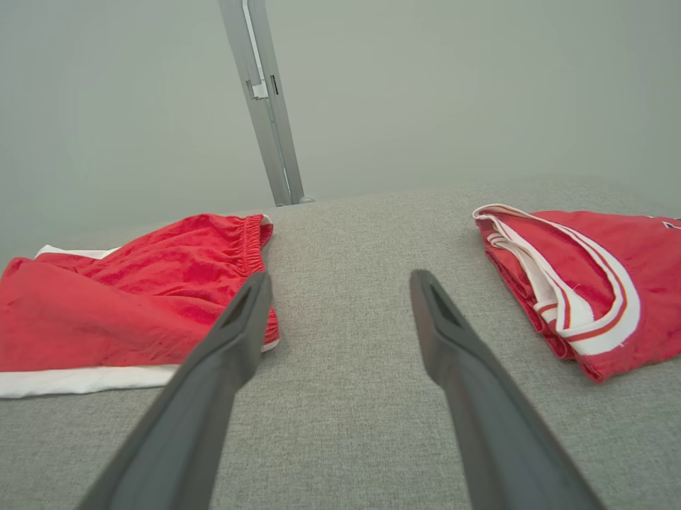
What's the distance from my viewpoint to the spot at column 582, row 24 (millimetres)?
roughly 523 millimetres
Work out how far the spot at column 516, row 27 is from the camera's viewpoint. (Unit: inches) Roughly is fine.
roughly 21 inches
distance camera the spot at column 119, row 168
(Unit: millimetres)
roughly 664 millimetres
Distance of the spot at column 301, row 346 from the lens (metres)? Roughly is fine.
roughly 0.25 metres
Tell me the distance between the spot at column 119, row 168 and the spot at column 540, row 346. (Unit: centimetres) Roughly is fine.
roughly 75 centimetres
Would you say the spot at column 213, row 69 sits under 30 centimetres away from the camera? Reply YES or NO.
NO
